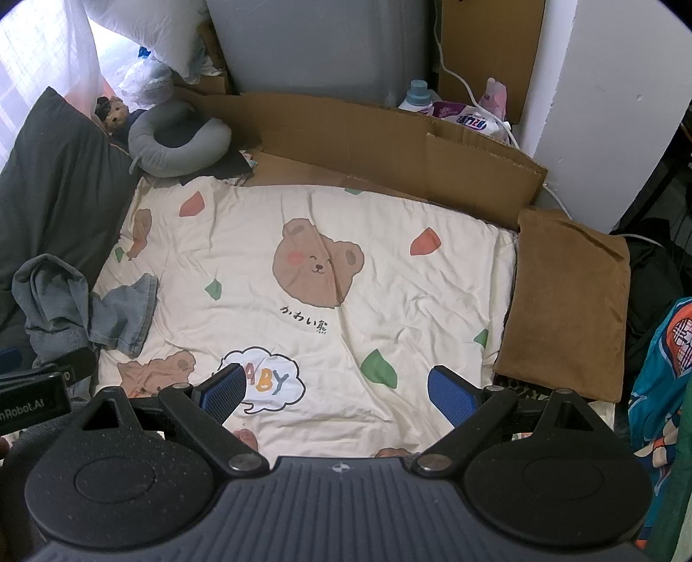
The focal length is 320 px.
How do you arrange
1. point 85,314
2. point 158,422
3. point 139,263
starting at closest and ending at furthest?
point 158,422, point 85,314, point 139,263

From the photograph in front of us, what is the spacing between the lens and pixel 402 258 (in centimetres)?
65.4

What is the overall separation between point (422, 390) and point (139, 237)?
2.574 ft

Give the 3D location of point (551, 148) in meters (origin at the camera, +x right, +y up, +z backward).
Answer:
(0.365, 0.269, -0.452)

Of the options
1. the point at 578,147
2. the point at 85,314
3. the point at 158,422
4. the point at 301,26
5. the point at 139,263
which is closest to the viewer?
the point at 158,422

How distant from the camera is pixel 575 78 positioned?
1.038 ft

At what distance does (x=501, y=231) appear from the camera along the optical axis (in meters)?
0.635

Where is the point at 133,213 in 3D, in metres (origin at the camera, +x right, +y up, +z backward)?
(-0.581, 0.234, -0.730)

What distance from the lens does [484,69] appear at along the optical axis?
24.05 inches

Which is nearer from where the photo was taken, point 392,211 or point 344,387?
point 344,387

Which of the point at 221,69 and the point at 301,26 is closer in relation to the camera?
the point at 301,26

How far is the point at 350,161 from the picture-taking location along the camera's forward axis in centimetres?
75.0

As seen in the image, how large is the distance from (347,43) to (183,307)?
0.664 meters

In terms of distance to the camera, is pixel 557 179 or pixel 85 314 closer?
pixel 557 179

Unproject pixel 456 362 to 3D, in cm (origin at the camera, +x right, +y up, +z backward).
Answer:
(19.5, -11.2, -54.9)

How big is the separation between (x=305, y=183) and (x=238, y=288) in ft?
1.067

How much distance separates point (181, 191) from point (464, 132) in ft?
2.235

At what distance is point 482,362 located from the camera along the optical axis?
0.538m

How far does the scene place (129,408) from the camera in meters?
0.070

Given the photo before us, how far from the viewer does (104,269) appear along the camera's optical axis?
2.391 ft

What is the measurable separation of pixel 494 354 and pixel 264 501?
0.572 meters

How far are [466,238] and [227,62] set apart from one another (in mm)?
737

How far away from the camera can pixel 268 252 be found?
27.20 inches
